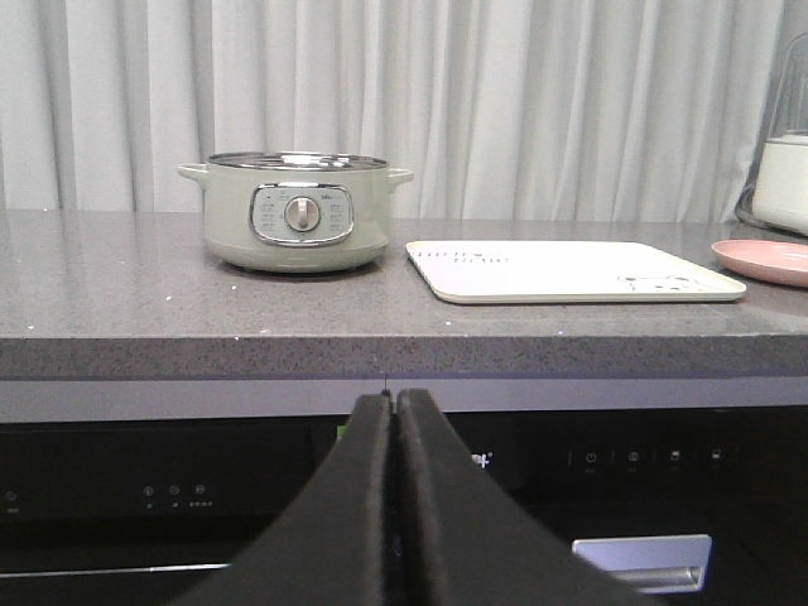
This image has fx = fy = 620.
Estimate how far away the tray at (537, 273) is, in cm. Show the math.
True size ~ 38.1 cm
Edges: (419, 273), (717, 273)
Size in pixels = 717 - 419 = 298 px
Depth = focal length * true size / size in pixels = 620 * 38.1 / 298 = 79.3 cm
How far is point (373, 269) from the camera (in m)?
0.806
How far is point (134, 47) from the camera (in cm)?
110.5
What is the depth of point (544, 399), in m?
0.627
